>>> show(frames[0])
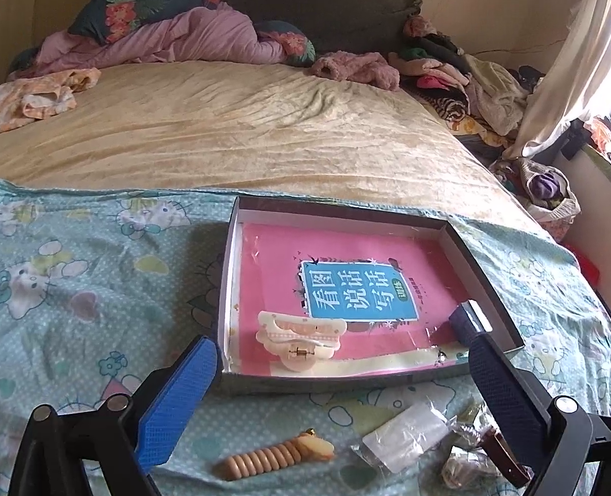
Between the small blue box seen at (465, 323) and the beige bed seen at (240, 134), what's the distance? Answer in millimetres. roughly 509 mm
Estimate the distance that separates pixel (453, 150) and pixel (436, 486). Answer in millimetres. roughly 886 mm
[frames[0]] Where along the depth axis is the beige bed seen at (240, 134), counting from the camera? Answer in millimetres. roughly 573 mm
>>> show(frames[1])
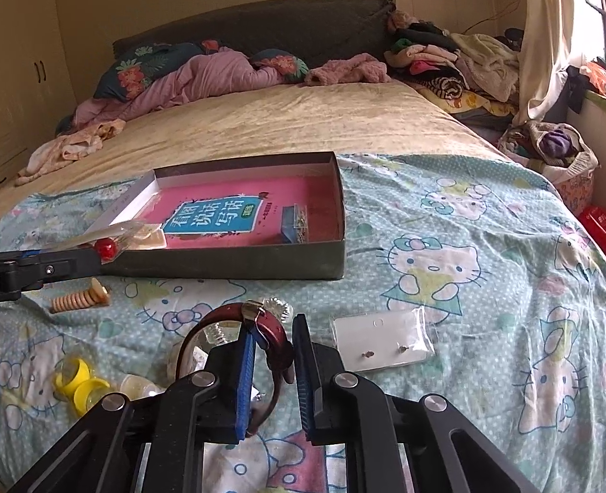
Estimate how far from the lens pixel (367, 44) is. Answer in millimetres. roughly 1581 mm
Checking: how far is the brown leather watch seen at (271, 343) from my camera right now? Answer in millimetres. roughly 108 mm
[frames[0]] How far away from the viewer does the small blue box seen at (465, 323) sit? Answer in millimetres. roughly 290 mm
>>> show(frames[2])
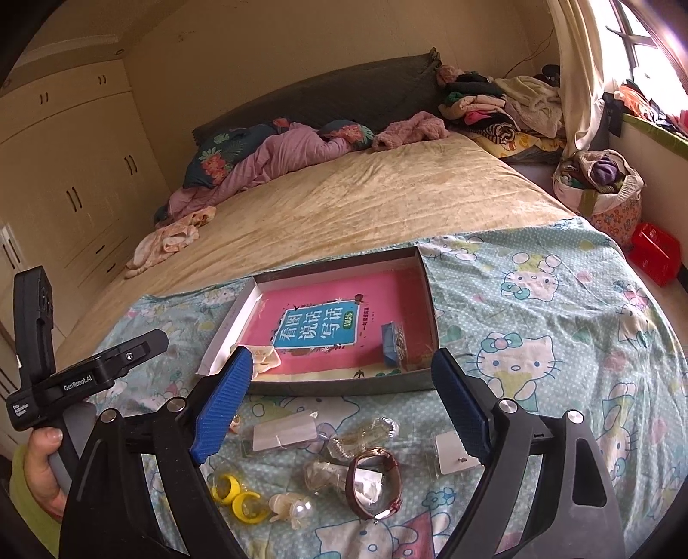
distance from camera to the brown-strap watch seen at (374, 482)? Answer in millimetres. roughly 183 mm
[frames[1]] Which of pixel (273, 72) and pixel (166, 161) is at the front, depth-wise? pixel (166, 161)
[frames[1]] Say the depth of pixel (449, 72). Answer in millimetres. roughly 1226 mm
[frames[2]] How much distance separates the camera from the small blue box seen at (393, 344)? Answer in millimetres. roughly 267 mm
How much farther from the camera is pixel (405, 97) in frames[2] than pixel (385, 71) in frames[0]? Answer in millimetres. 235 mm
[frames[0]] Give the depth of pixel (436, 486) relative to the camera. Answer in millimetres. roughly 184 mm
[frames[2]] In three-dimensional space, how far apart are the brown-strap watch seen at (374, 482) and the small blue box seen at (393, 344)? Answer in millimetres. roughly 142 mm
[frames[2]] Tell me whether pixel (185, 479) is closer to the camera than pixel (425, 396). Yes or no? yes
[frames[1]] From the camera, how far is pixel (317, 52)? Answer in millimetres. roughly 1609 mm
